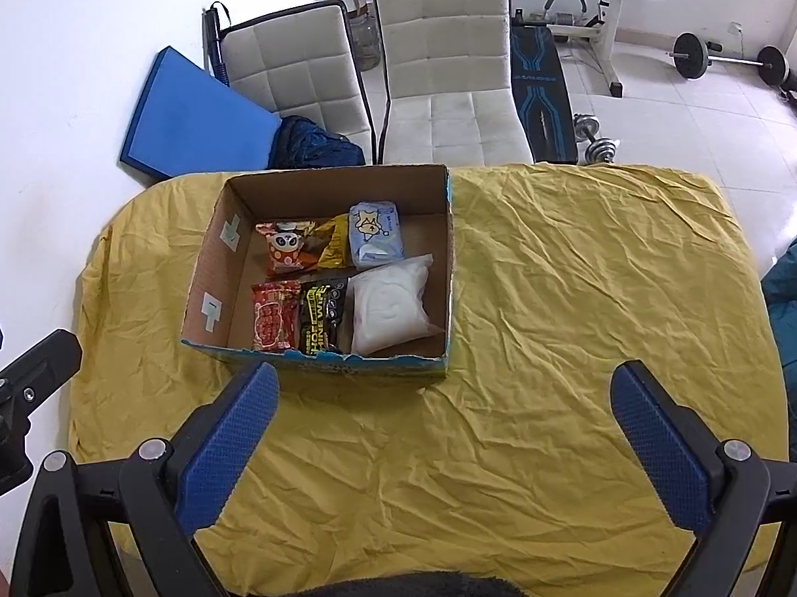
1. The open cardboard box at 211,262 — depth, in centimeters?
50.3cm.
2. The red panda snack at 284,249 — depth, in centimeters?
53.6cm.
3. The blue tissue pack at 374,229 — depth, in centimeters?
54.6cm.
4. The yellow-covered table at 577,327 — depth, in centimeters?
52.1cm.
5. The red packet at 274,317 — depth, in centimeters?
50.5cm.
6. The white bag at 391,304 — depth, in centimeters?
48.1cm.
